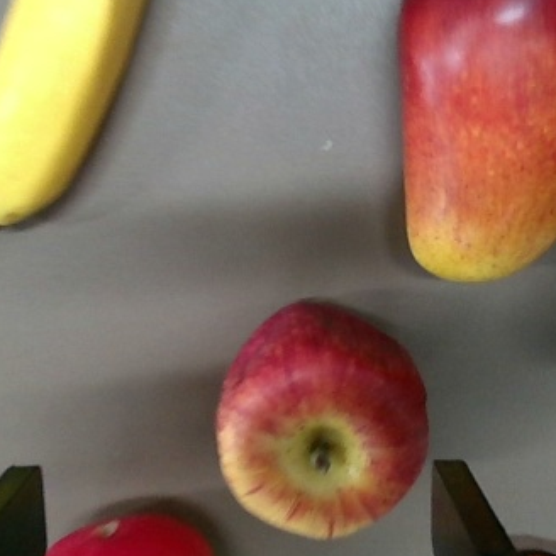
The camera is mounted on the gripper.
**Suppose the image were accidentally flipped horizontally. Would the apple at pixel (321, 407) then show up to the right or left of the banana?**
left

**In the camera image, which side of the banana, right or left, is the one farther from the gripper?**
left

**Sweeping your gaze up the frame from its lower edge, which would you notice first, the apple or the banana?**
the apple

